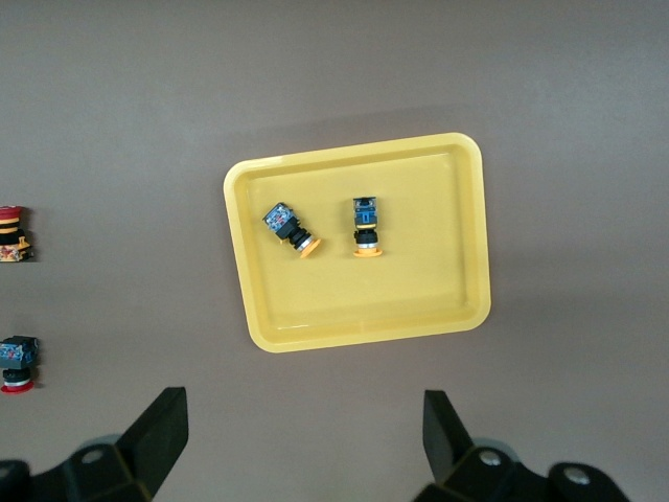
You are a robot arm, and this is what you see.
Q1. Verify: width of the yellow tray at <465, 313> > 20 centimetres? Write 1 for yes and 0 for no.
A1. 1

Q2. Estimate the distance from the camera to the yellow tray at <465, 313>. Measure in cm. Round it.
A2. 56

